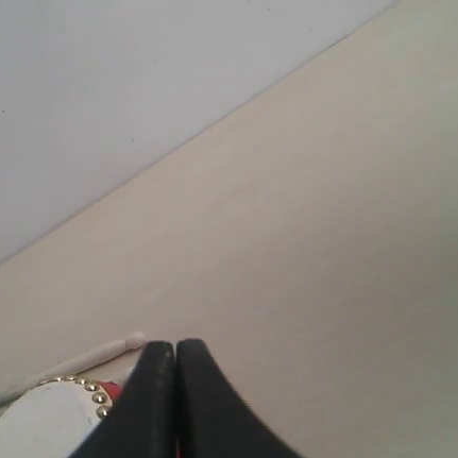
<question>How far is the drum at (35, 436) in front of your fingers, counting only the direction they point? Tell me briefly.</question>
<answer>Approximately 15.1 centimetres.</answer>
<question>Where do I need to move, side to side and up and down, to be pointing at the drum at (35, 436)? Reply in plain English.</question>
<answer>7.7 centimetres to the left and 14.6 centimetres down, then it's aligned.</answer>
